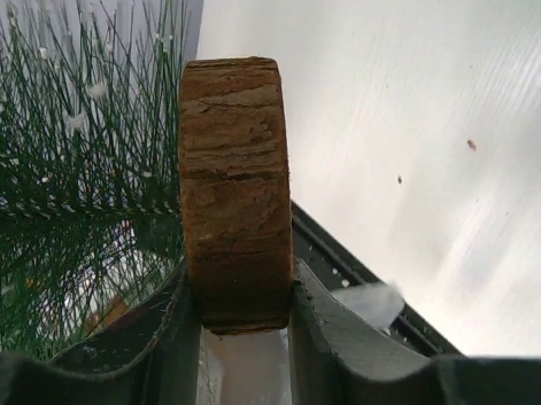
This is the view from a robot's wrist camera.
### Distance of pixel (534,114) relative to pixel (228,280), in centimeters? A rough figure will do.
27cm

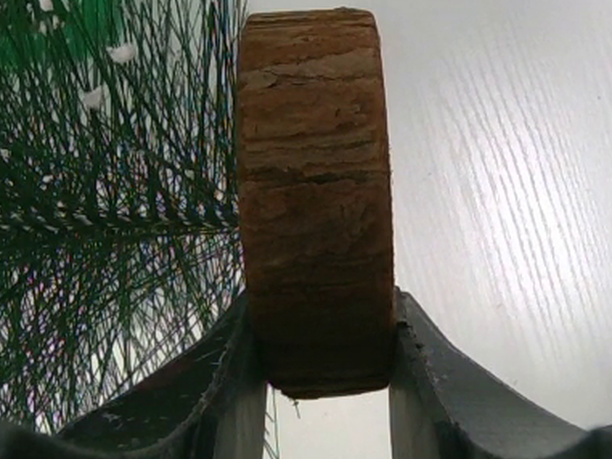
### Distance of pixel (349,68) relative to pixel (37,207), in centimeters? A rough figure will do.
9cm

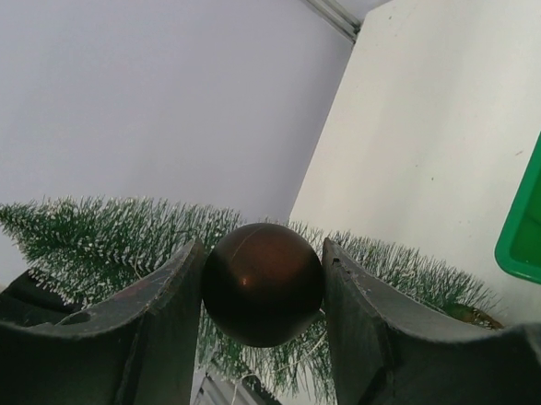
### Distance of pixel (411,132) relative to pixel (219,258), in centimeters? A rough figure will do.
44cm

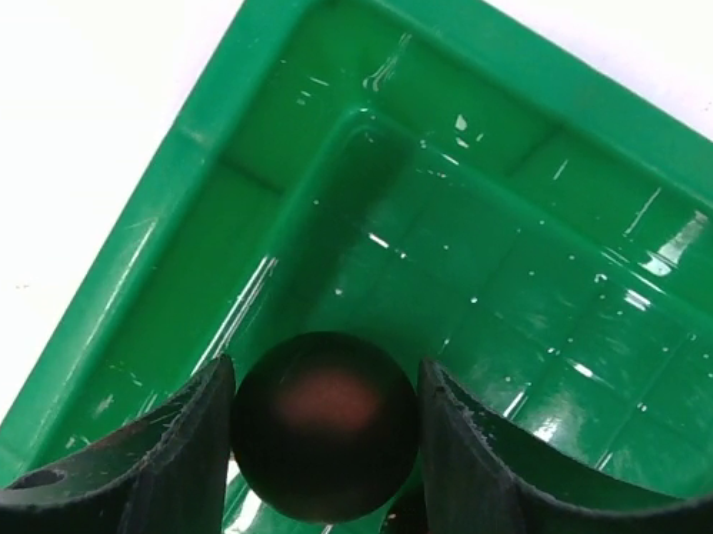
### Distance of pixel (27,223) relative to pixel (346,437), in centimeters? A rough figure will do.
12cm

